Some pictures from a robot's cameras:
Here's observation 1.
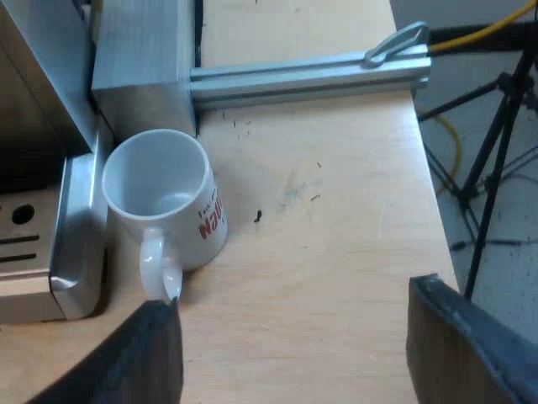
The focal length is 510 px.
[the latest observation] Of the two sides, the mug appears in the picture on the left.
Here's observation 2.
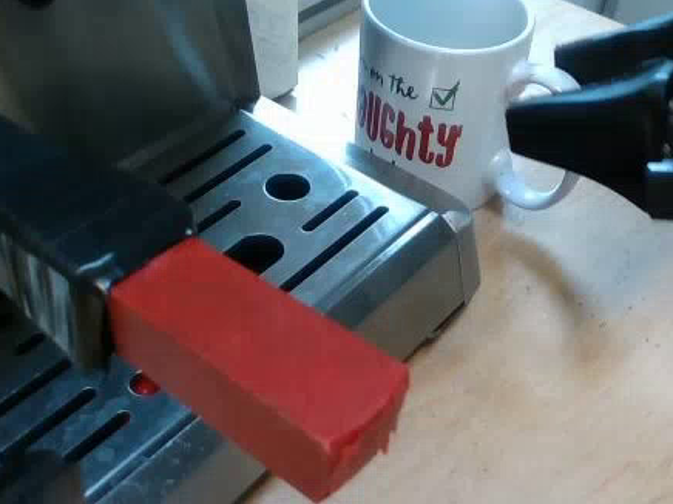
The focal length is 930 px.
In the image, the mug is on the right.
